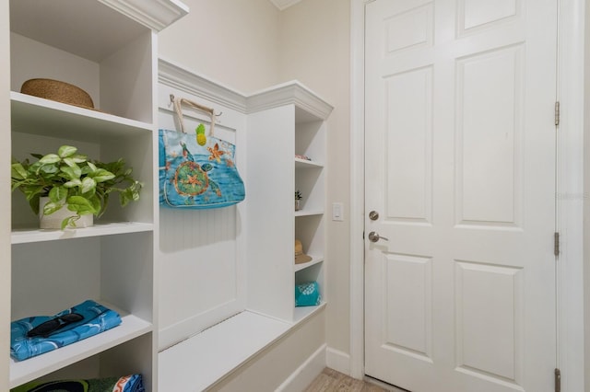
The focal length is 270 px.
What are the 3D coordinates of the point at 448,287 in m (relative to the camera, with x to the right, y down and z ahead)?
(0.85, 0.51, 1.49)

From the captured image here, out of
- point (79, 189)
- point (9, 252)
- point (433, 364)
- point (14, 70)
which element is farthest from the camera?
point (433, 364)

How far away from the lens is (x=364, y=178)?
5.71 feet

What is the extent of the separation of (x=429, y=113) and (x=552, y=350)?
129cm

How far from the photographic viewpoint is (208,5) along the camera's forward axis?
5.05ft

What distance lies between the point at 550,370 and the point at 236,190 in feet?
5.72

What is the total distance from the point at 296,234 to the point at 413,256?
81cm

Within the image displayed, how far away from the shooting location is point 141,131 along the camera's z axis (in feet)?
3.04

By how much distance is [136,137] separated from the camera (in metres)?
0.97

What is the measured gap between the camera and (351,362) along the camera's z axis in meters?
1.74

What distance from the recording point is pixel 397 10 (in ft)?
5.30

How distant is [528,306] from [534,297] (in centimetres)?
5

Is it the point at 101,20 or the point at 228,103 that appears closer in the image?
the point at 101,20

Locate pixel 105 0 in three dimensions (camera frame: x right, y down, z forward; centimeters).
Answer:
(-54, -56, 77)

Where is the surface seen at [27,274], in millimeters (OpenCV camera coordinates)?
(-895, 263, 902)

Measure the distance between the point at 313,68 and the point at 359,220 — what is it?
1128 millimetres

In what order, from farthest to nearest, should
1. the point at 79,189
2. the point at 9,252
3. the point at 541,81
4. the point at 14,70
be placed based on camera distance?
the point at 541,81
the point at 14,70
the point at 79,189
the point at 9,252

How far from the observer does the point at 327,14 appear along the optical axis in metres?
1.87

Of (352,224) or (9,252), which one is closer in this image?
(9,252)

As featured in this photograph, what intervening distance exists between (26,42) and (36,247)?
0.70 meters

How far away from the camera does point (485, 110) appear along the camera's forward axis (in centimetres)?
138

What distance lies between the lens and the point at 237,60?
1.73 metres

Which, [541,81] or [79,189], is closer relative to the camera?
[79,189]
